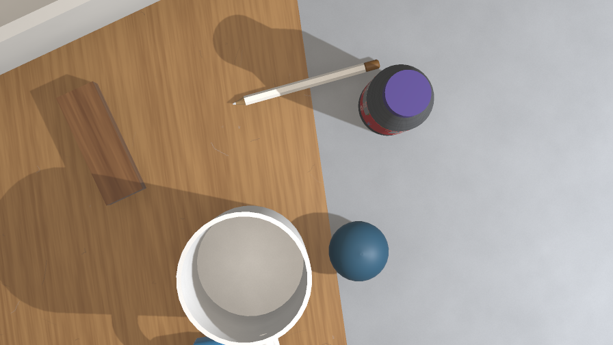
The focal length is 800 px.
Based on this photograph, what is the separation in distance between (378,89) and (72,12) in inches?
8.38

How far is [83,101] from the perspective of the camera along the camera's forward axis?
23.19 inches

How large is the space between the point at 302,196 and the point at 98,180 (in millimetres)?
152

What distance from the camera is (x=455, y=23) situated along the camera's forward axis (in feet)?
2.017

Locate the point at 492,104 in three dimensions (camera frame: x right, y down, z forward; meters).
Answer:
(0.143, -0.053, 0.615)

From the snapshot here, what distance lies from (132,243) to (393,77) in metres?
0.239

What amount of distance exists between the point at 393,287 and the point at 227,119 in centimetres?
18.1

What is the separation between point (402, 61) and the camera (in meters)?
0.613

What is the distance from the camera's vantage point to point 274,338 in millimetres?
510

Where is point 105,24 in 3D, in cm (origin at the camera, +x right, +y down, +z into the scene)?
(-15.2, -11.2, 60.4)

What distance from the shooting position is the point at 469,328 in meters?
0.615

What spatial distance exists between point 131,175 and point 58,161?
0.200 ft

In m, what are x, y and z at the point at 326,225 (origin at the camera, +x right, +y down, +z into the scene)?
(0.015, 0.041, 0.611)

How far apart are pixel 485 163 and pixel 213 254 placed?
0.220m

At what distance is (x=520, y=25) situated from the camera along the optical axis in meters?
0.616

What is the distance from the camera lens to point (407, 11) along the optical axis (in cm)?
61.4

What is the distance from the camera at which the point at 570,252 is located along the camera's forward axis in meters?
0.617

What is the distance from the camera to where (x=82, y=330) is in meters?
0.605
